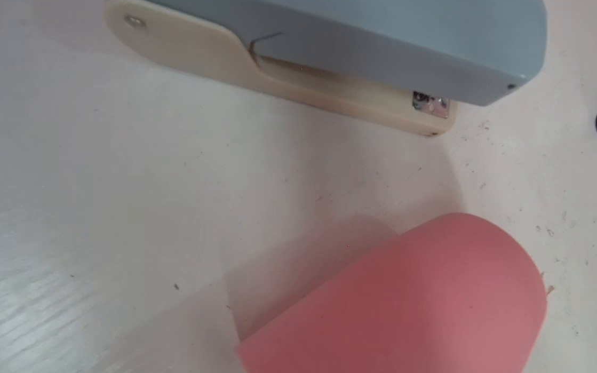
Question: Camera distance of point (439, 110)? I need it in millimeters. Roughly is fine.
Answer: Approx. 177 millimeters.

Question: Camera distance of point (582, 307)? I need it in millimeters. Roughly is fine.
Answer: Approx. 219 millimeters.

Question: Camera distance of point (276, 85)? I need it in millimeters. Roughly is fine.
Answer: Approx. 153 millimeters.

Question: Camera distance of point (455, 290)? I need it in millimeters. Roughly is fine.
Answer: Approx. 115 millimeters.

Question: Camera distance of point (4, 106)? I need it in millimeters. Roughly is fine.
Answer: Approx. 133 millimeters.

